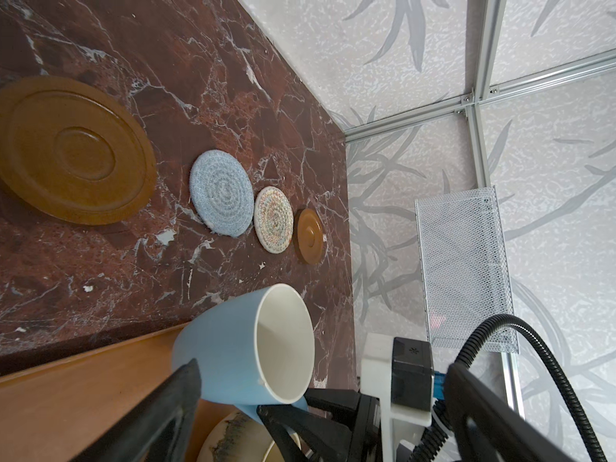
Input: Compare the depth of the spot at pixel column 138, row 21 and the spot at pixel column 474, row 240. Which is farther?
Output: Probably the spot at pixel column 474, row 240.
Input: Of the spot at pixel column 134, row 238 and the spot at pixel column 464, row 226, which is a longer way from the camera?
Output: the spot at pixel column 464, row 226
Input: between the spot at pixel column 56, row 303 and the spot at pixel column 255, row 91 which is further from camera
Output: I think the spot at pixel column 255, row 91.
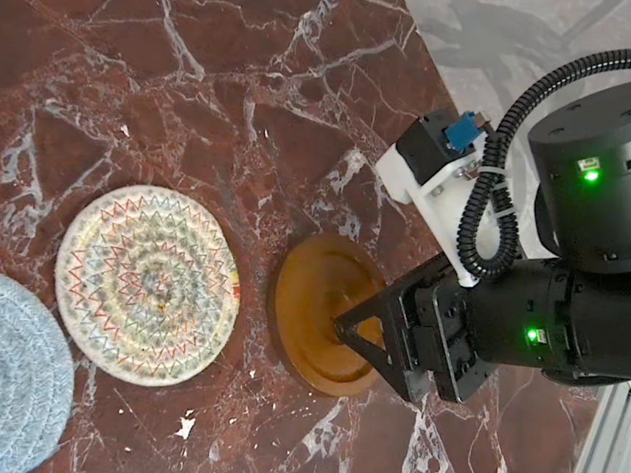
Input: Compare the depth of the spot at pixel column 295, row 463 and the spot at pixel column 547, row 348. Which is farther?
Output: Probably the spot at pixel column 295, row 463.
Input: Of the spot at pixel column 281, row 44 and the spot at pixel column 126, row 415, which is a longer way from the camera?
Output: the spot at pixel column 281, row 44
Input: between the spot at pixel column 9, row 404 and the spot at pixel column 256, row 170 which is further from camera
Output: I think the spot at pixel column 256, row 170.
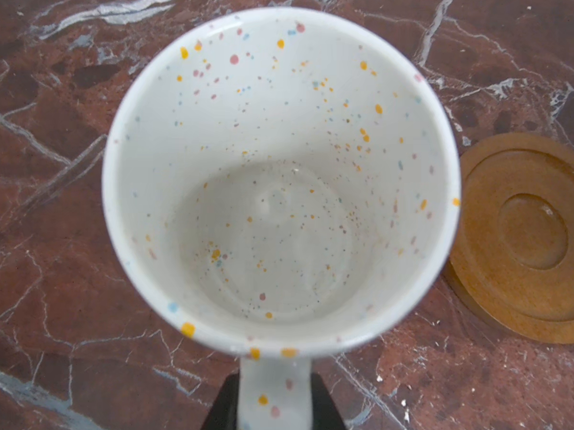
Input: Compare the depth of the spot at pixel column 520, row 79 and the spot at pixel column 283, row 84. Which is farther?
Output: Probably the spot at pixel column 520, row 79.
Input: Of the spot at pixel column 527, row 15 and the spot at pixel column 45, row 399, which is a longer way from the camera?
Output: the spot at pixel column 527, row 15
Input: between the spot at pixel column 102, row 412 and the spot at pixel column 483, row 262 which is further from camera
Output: I think the spot at pixel column 483, row 262.
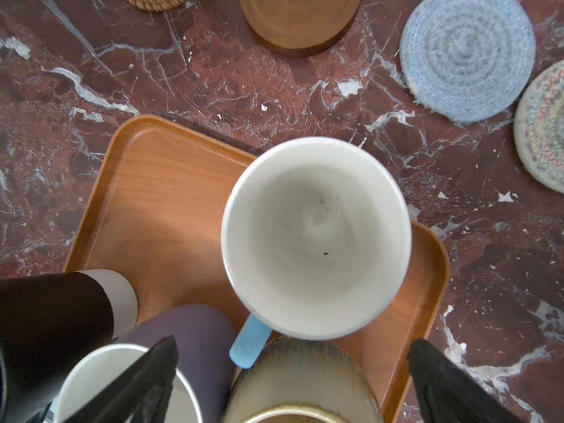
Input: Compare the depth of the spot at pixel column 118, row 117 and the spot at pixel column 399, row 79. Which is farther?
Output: Probably the spot at pixel column 118, row 117.
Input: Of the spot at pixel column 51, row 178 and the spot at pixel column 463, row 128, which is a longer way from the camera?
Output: the spot at pixel column 51, row 178
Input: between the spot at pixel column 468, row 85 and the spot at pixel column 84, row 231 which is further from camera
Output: I think the spot at pixel column 84, row 231.
